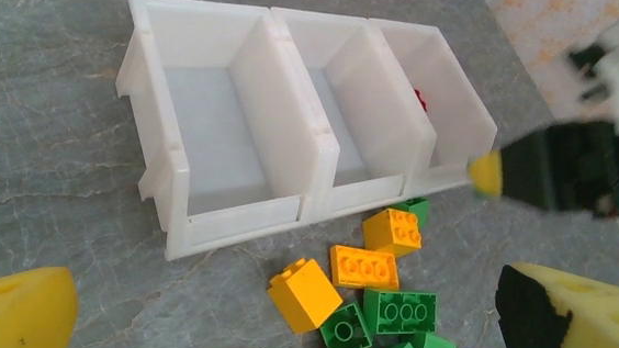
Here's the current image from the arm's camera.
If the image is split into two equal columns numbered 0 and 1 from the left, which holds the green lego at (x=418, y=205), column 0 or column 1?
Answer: column 1
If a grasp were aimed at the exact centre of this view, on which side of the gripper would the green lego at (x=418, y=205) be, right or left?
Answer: right
